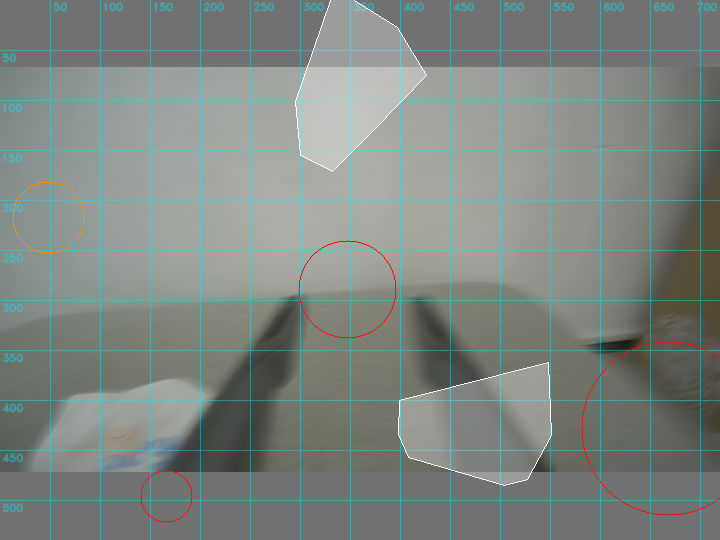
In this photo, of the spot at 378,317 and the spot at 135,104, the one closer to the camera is the spot at 378,317.
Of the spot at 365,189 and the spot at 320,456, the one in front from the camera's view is the spot at 320,456.
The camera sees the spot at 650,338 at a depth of 29.3 in.
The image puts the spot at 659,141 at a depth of 22.6 in.
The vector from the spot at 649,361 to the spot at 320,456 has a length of 39.2 in.
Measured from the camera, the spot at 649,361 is 29.3 in away.
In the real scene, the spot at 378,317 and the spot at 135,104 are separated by 24.1 in, point to point.
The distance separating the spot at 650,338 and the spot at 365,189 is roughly 35.3 in.
